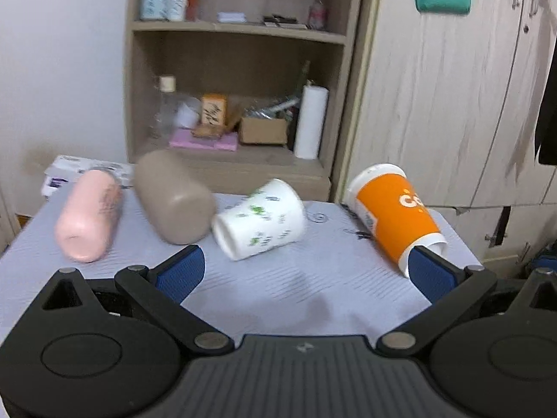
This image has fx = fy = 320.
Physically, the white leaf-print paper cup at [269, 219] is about 3.9 in in length.
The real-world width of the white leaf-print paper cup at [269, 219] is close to 2.3 in.
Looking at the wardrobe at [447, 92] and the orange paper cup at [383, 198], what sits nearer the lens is the orange paper cup.
